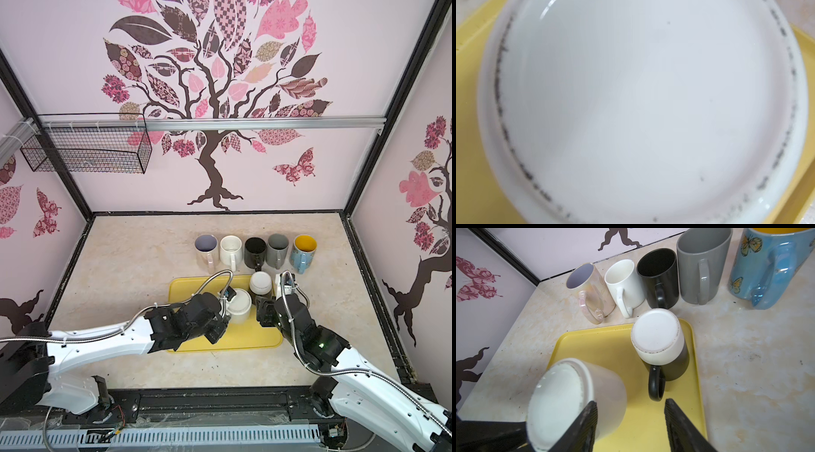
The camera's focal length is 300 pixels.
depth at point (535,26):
7 cm
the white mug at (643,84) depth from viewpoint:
7 cm
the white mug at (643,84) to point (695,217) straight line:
3 cm
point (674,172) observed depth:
7 cm
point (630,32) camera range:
7 cm
